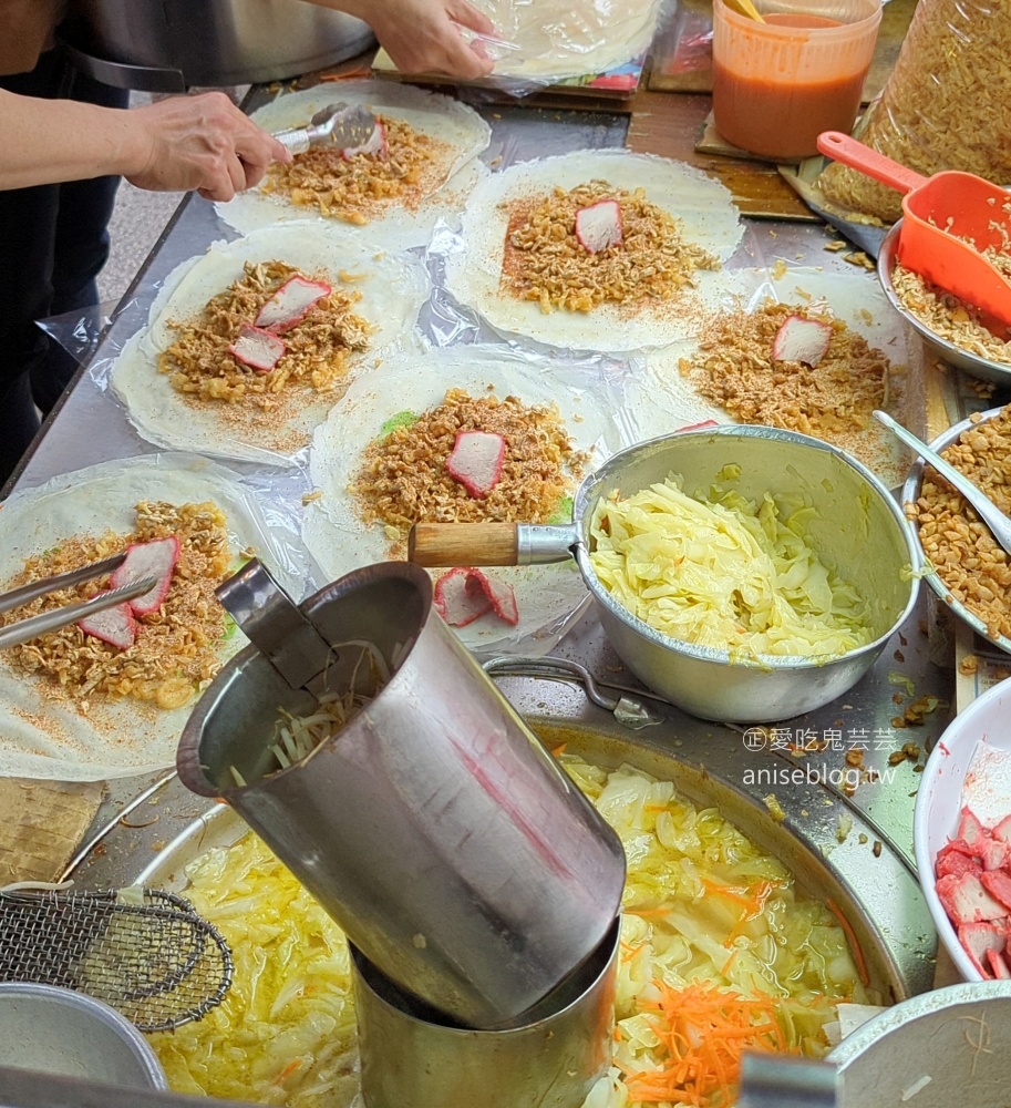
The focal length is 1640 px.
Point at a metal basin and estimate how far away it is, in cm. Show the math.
Location: (699, 778)
Opposite edges: (121, 831), (911, 871)
Span in pixels = sqrt((911 - 121)**2 + (871 - 831)**2) = 791 px
Actual span ~ 48.7 cm
Depth = focal length * actual span / span in pixels = 1640 * 48.7 / 791 = 101.0 cm
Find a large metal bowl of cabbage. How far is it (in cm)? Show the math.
Location: (745, 568)
Opposite edges: (576, 522), (908, 612)
Span in pixels = sqrt((908 - 576)**2 + (612 - 522)**2) = 344 px
Actual span ~ 22.2 cm
Depth = focal length * actual span / span in pixels = 1640 * 22.2 / 344 = 105.8 cm
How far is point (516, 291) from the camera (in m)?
1.407
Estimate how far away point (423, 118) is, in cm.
162.1
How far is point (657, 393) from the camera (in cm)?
130.9
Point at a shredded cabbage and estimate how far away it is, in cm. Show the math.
Location: (725, 572)
Opposite edges: (592, 523), (872, 625)
Span in pixels = sqrt((872 - 592)**2 + (625 - 523)**2) = 298 px
Actual span ~ 19.2 cm
Depth = focal length * actual span / span in pixels = 1640 * 19.2 / 298 = 105.7 cm
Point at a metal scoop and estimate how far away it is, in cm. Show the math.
Location: (331, 129)
Opposite edges: (277, 140), (374, 120)
Span in pixels = sqrt((374 - 277)**2 + (140 - 120)**2) = 99 px
Actual span ~ 9.4 cm
Depth = focal length * actual span / span in pixels = 1640 * 9.4 / 99 = 155.7 cm
